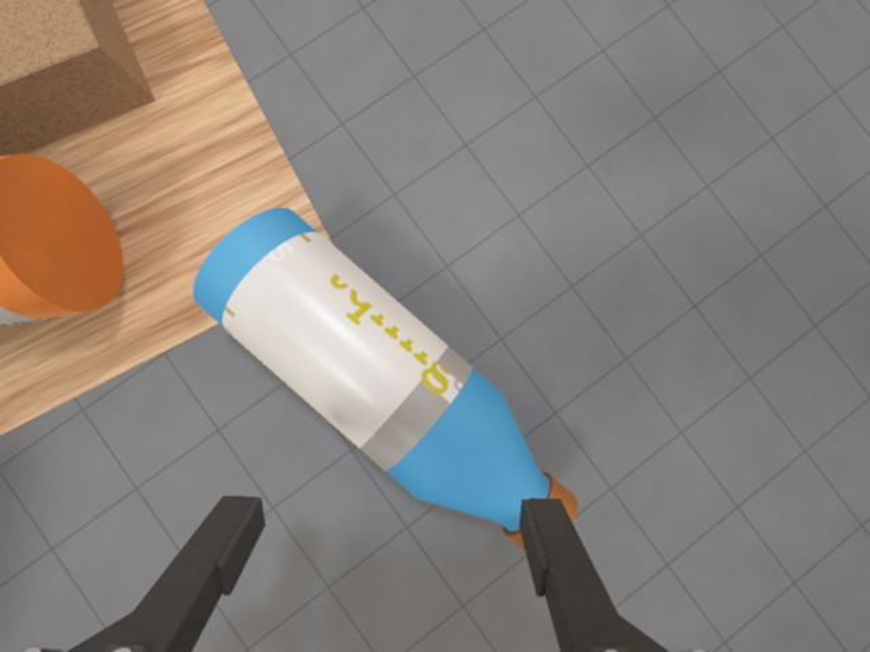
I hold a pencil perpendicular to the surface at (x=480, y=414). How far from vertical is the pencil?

33°

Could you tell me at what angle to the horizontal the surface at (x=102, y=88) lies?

90°

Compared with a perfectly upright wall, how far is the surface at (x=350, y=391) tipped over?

70°

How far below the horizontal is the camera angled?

85°

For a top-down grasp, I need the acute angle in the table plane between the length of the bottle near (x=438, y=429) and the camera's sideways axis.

41°

